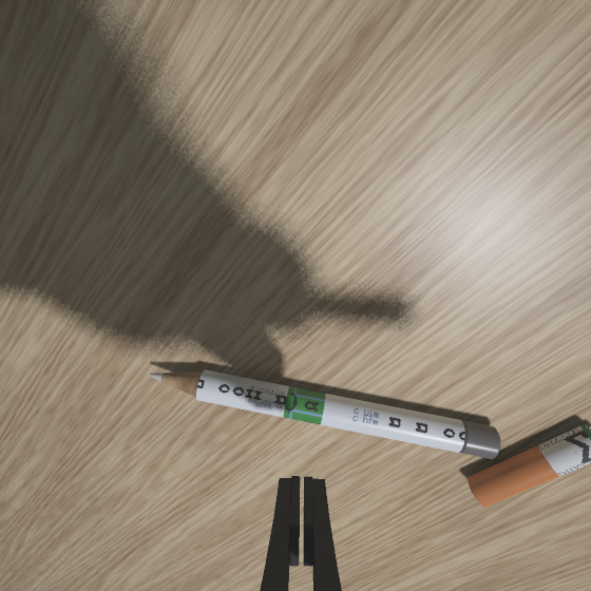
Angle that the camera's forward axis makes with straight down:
27 degrees
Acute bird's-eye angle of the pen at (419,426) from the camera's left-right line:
8 degrees
